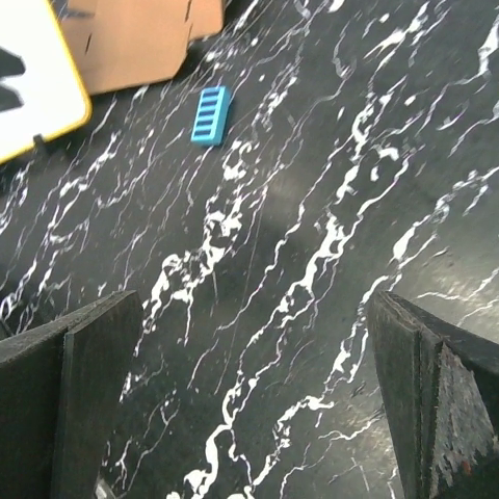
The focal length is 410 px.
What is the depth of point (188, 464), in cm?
35.3
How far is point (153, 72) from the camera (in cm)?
48.5
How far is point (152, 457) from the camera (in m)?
0.371
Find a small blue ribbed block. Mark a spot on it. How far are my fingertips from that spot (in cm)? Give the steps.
Where the fingertips would meet: pixel (250, 299), depth ≈ 14.9 cm
Small blue ribbed block: pixel (215, 98), depth ≈ 41.6 cm
Forward = object depth − fingertip depth = 41.6 − 14.9 = 26.7 cm
Right of the fingertips ≈ -5.0 cm
Down from the fingertips ≈ -17.5 cm
Straight-line distance = √(forward² + right² + down²) = √(26.7² + (-5.0)² + (-17.5)²) = 32.3 cm
